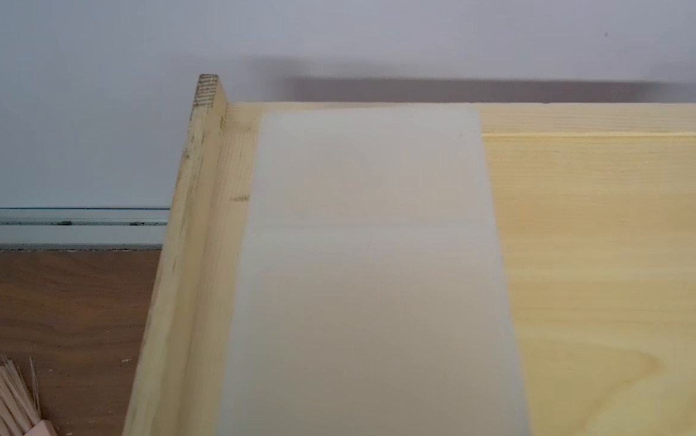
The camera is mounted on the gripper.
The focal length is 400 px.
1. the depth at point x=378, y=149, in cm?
Approximately 13.2cm.
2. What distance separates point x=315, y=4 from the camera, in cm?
Approximately 24.3cm.
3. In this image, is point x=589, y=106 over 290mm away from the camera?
No.
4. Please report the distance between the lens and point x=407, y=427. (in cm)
Approximately 9.0cm.
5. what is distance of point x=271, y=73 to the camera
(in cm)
Approximately 28.6cm.
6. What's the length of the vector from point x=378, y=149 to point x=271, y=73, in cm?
Approximately 18.2cm.
